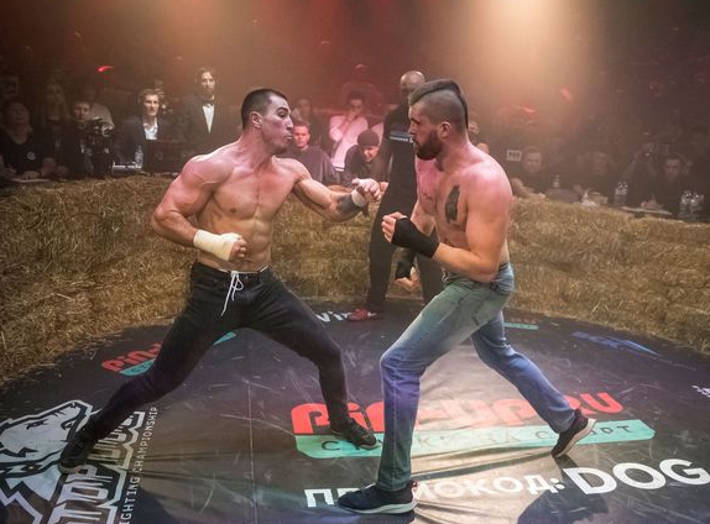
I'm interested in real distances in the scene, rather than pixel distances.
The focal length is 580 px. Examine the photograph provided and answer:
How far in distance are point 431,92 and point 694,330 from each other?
398 cm

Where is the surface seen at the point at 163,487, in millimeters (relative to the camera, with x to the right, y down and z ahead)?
(-874, 1035, 2719)

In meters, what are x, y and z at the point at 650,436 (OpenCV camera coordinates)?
(1.74, 1.03, 3.39)

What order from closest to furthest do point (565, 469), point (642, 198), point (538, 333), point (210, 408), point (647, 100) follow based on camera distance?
point (565, 469)
point (210, 408)
point (538, 333)
point (642, 198)
point (647, 100)

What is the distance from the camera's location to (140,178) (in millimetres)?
5117

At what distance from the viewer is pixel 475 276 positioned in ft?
8.11

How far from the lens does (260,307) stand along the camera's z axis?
2.95 m

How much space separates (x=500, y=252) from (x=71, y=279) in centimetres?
344

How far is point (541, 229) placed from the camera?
583cm

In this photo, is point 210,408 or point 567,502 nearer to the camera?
point 567,502

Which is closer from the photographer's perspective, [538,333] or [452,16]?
[538,333]

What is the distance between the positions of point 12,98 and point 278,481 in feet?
19.0

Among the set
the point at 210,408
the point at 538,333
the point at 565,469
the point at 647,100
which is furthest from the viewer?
the point at 647,100

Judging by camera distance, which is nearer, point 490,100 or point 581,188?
point 581,188

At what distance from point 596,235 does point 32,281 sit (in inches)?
193

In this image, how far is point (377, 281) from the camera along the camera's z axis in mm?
5287

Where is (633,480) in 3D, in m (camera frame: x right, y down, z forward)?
(1.42, 1.11, 2.92)

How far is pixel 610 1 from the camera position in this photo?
11.2m

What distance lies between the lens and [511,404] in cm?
371

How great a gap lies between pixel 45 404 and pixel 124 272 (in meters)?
1.61

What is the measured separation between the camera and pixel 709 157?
7.82m

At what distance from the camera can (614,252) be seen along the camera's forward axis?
5666mm

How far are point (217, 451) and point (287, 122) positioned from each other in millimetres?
1730
